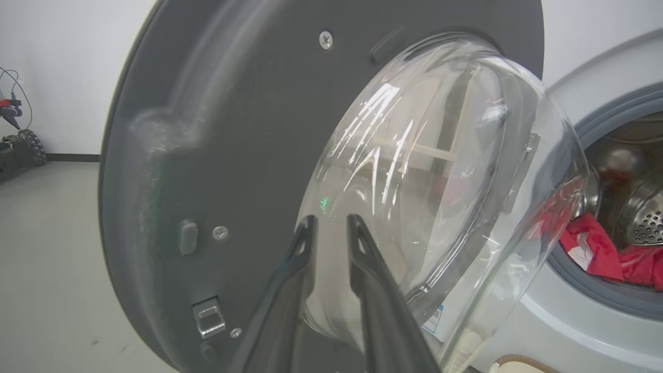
Distance of point (598, 314) from the lens?
about 15.0 in

Say the depth of point (602, 123).
about 13.0 in

Is point (563, 38) nearer to the camera than point (520, 336), or the other way round?
point (563, 38)

Point (584, 317) — depth?
about 15.5 in

I'd like the distance from the camera to point (599, 140).
about 14.0 in

Please tell me the depth of point (594, 54) as seen from the camera.
about 12.6 in

